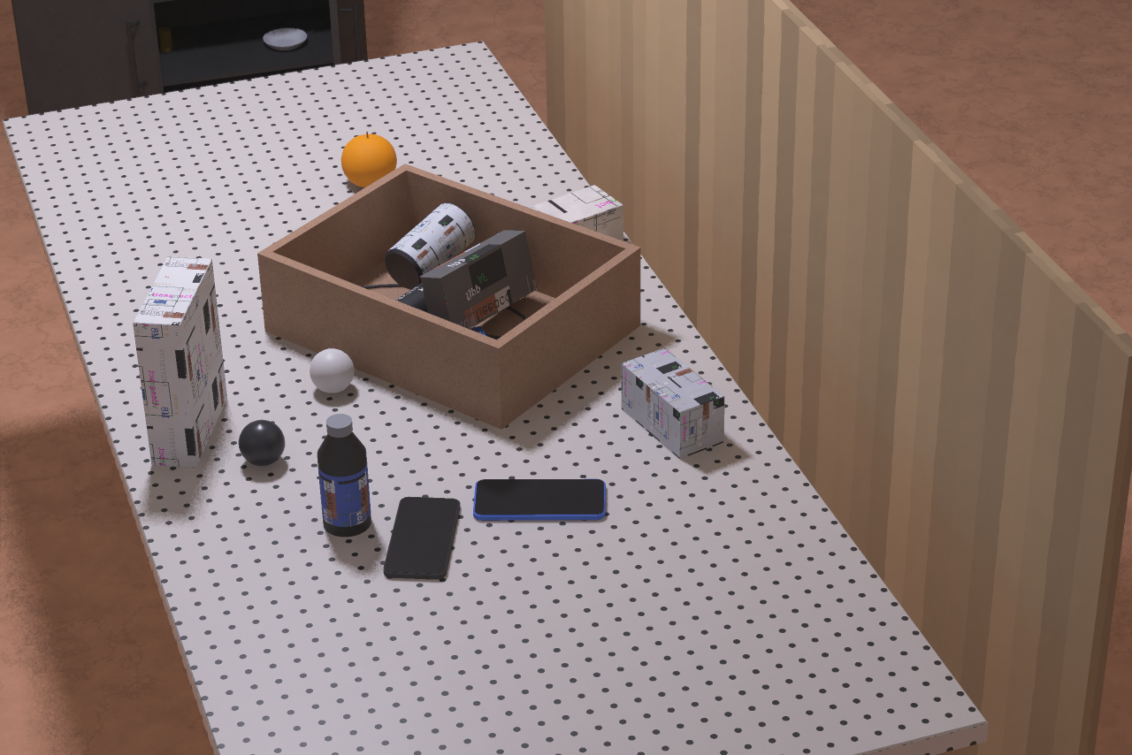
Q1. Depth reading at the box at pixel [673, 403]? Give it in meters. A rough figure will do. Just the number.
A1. 3.0

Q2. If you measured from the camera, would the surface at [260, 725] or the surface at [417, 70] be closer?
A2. surface at [260, 725]

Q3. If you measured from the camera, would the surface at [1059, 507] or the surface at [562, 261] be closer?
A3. surface at [1059, 507]

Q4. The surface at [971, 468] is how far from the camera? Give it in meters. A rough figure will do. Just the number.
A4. 2.8

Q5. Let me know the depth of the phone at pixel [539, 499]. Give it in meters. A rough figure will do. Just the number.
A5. 3.0

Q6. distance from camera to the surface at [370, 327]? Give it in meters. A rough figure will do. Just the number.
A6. 3.2

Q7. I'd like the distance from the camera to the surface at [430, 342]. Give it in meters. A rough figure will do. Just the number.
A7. 3.1

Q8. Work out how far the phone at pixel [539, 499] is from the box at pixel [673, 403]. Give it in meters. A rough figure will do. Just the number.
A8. 0.2

